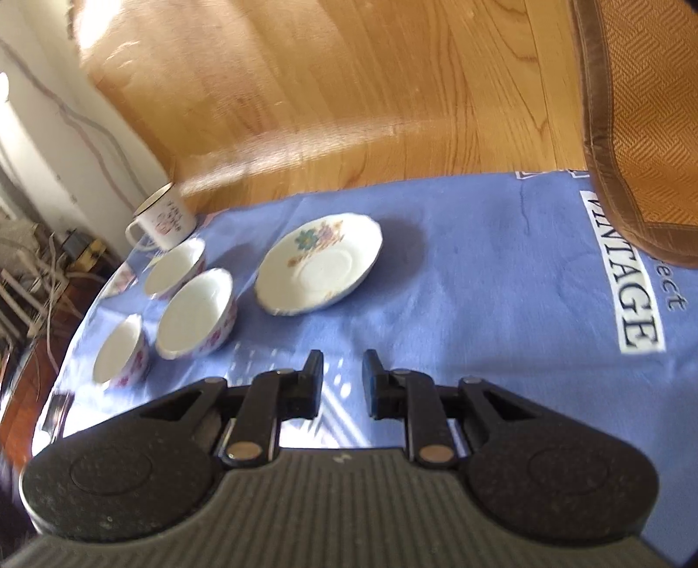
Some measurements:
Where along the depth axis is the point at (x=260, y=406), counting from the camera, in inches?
2.9 in
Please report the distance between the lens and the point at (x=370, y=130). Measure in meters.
0.380 m
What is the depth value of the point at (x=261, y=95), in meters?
0.390 m
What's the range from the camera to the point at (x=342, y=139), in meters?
0.403 m
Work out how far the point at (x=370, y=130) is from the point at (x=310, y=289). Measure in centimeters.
23.2 cm
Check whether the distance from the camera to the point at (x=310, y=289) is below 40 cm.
yes
